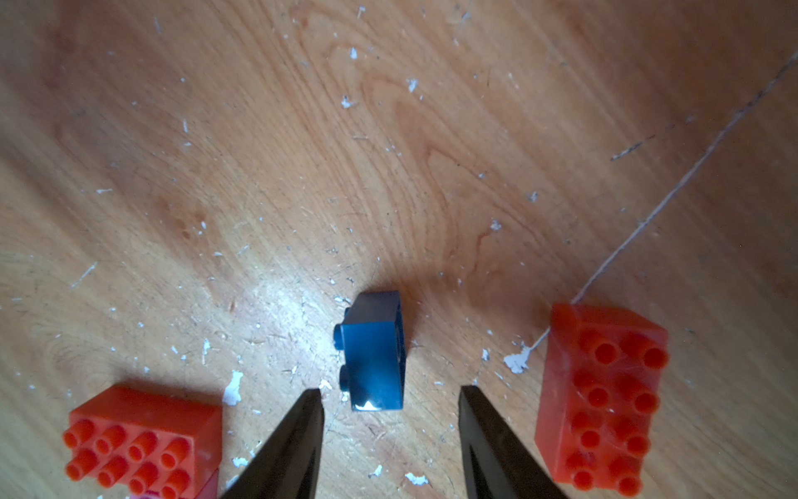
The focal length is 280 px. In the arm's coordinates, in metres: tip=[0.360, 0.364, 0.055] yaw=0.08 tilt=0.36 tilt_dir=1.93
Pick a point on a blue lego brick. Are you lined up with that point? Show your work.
Blue lego brick: at (370, 333)
Where the gripper would land: (393, 393)
Gap right in the image ≈ -0.008 m
Gap up in the image ≈ 0.021 m
Image right, in the arm's axes = (cos(yaw), sin(yaw)) = (cos(0.08), sin(0.08)) = (0.997, 0.080)
Image up, in the arm's axes = (-sin(yaw), cos(yaw)) = (-0.080, 0.997)
Move = gap right * image right + gap up * image up = -0.008 * (0.997, 0.080) + 0.021 * (-0.080, 0.997) = (-0.010, 0.020) m
Goal = tip + move = (0.360, 0.364) + (-0.010, 0.020) = (0.350, 0.384) m
Distance to move = sqrt((-0.010)^2 + 0.020^2) = 0.022 m
Lined up (within 0.02 m)? 0.022 >= 0.02, so no
